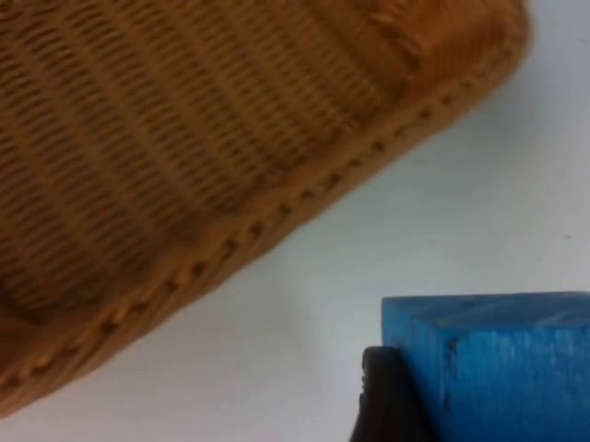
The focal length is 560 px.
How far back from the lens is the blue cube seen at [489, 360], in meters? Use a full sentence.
The camera is separated from the blue cube seen at [489, 360] by 0.088 meters.

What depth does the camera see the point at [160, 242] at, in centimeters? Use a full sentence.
The point at [160, 242] is at a depth of 25.6 centimeters.

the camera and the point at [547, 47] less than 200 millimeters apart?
No.

